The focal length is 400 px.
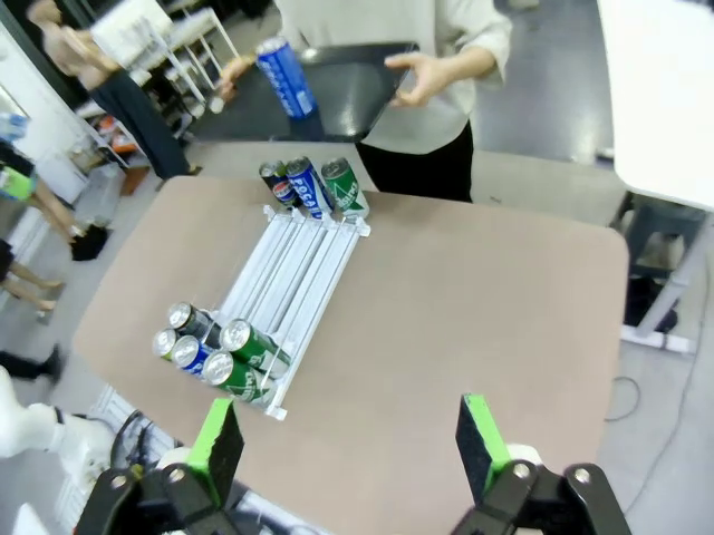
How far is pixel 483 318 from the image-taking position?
59.6 cm

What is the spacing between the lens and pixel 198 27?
8.379 feet

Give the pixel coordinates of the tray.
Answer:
[357, 94]

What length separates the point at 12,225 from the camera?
3.055 metres

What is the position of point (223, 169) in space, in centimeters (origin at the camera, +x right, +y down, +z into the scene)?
(-92.8, -72.8, 263.8)

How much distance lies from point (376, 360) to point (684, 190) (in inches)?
26.65

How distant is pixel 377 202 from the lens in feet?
2.553

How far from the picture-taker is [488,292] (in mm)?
615

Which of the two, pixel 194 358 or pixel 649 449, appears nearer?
pixel 194 358

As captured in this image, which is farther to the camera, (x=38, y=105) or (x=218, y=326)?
(x=38, y=105)

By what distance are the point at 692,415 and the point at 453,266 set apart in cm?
128.7

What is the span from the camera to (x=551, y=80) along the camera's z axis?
2.150m

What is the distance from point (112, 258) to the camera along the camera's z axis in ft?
8.551

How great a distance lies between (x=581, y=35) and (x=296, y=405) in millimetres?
3207

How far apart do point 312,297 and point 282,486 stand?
32.7 centimetres

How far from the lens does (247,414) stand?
63.8 cm

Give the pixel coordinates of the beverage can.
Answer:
(285,76)

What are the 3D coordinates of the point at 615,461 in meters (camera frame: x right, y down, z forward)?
(0.913, 0.664, 1.118)

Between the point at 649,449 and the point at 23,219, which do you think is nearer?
the point at 649,449
